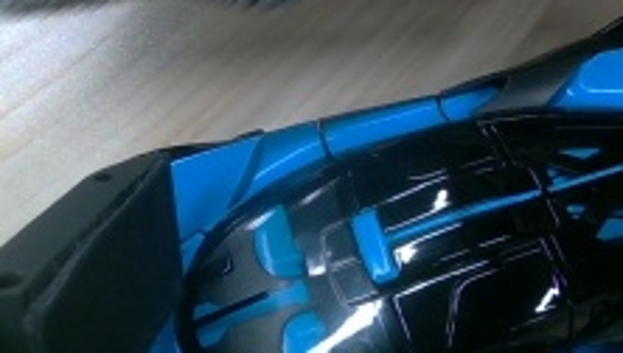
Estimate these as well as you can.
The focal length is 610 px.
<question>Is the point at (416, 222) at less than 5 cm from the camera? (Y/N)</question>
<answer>N</answer>
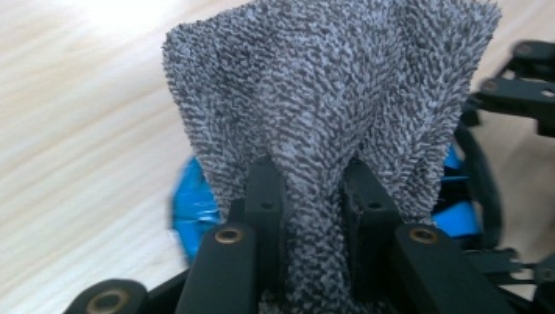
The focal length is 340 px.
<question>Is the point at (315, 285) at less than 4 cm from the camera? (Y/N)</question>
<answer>N</answer>
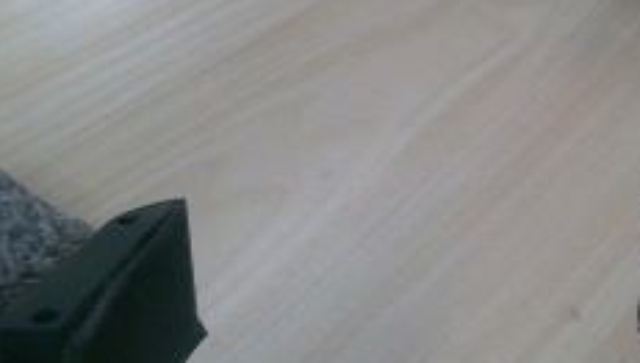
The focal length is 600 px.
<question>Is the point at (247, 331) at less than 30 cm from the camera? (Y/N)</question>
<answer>Y</answer>
